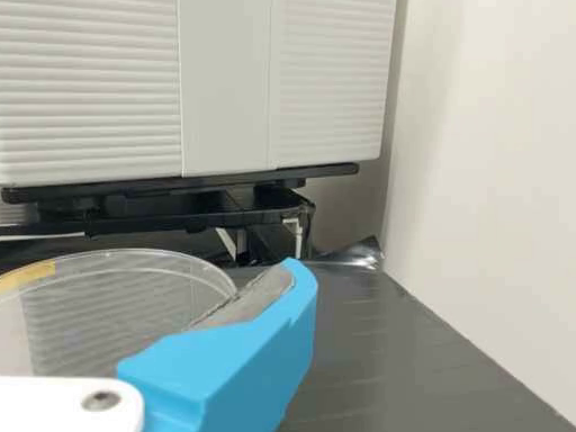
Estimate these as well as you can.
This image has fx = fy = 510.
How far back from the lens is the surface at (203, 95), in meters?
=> 0.393 m.
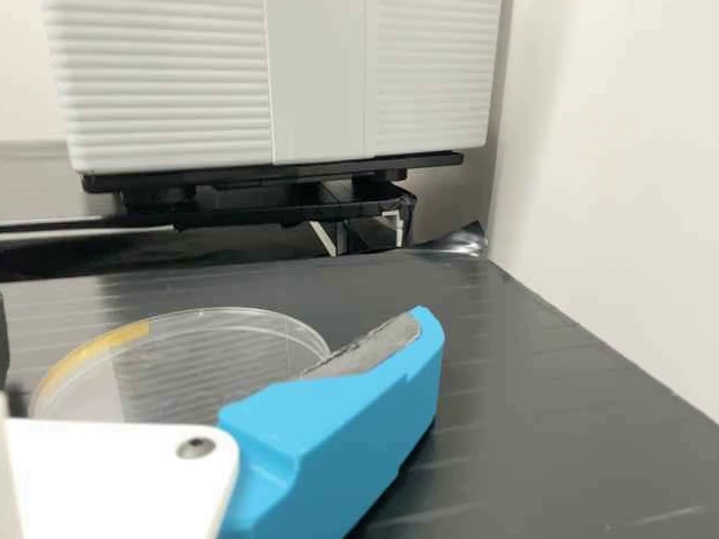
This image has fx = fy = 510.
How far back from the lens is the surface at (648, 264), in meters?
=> 0.370 m.
